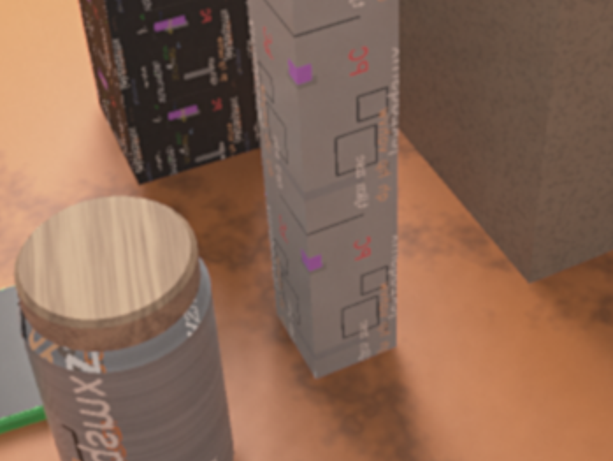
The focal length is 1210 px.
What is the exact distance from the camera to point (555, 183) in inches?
19.55

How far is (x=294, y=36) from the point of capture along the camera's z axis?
1.250ft

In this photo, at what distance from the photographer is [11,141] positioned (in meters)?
0.620

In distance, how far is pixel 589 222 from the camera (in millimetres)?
524

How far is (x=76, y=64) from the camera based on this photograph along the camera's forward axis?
0.665m

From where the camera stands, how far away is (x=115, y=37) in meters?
0.530

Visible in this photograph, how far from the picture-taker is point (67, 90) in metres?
0.649

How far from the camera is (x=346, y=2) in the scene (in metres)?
0.381
